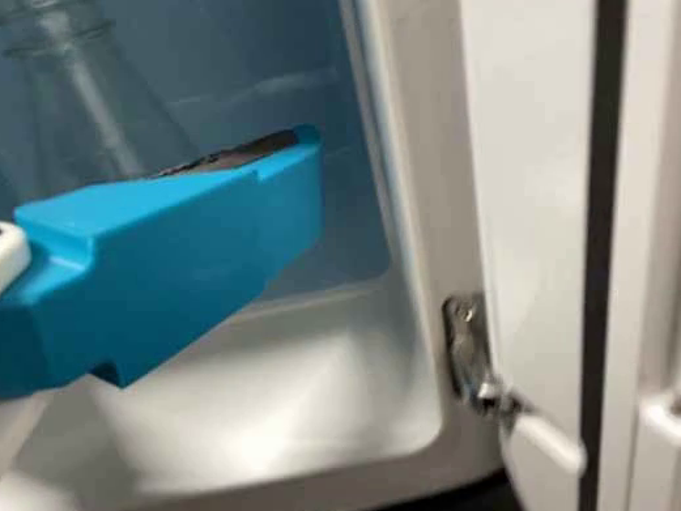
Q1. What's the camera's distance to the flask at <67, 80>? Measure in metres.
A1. 0.192

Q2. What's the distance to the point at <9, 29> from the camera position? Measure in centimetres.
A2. 18.4

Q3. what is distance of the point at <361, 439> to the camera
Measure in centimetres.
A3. 16.8

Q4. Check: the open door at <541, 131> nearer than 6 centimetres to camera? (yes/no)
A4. no

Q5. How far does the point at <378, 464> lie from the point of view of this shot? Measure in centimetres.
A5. 16.5

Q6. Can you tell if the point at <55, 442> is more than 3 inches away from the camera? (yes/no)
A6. yes

